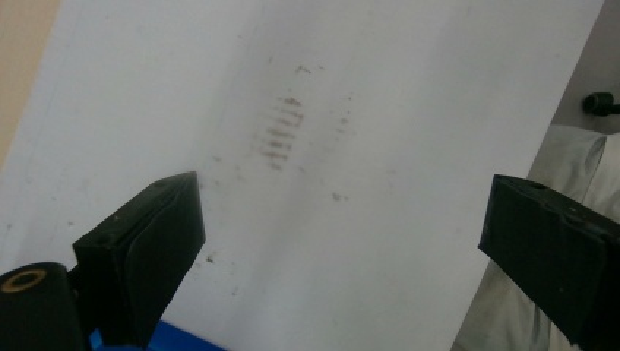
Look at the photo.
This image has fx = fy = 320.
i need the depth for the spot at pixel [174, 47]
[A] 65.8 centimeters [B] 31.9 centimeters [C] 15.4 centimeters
B

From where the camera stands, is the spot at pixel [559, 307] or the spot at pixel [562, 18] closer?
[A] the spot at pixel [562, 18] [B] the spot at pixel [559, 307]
B

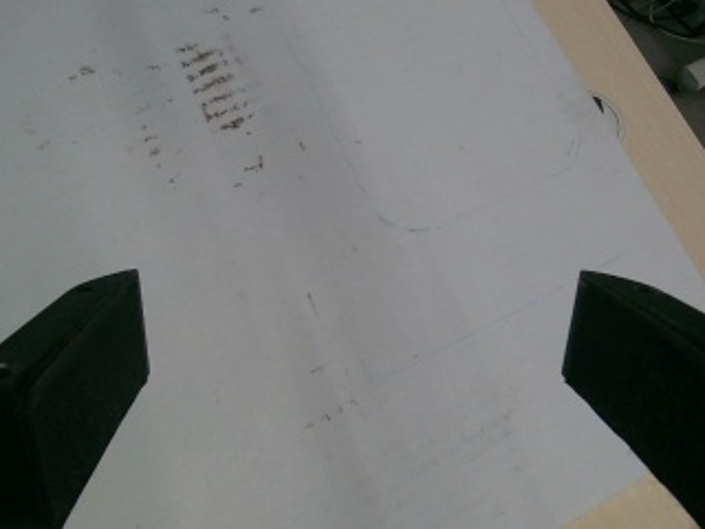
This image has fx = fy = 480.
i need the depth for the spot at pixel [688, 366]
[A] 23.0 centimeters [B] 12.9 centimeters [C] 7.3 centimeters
C

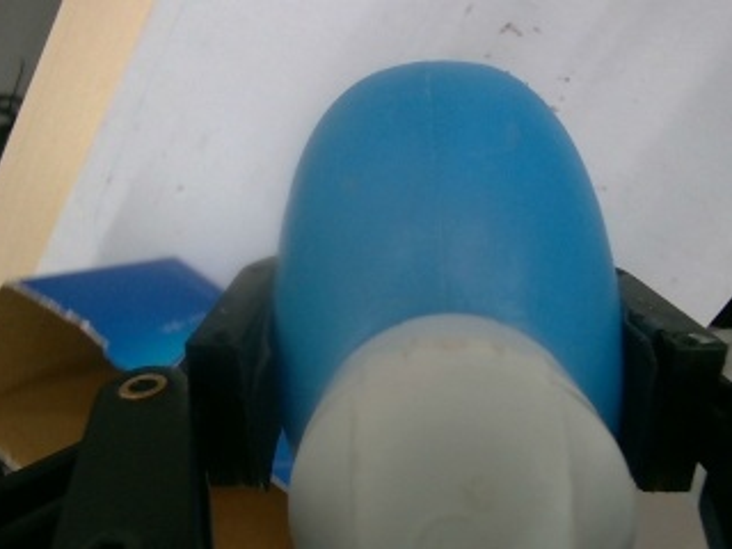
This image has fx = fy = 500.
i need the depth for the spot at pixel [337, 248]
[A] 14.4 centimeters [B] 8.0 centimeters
B

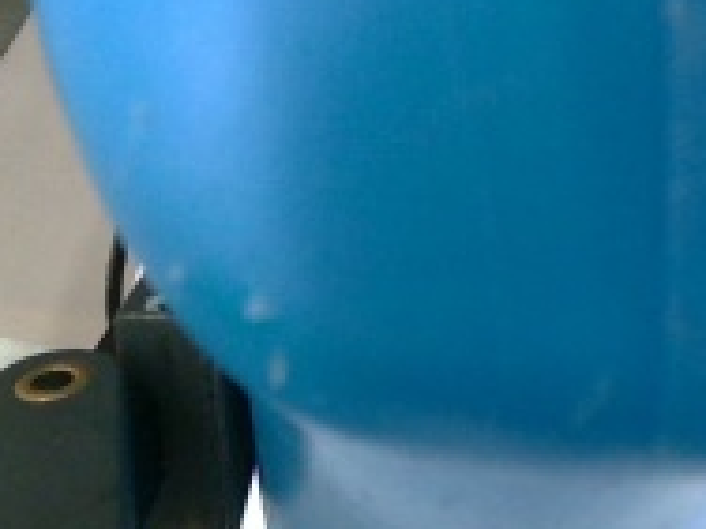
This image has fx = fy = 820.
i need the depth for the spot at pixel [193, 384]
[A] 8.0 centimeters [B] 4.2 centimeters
A

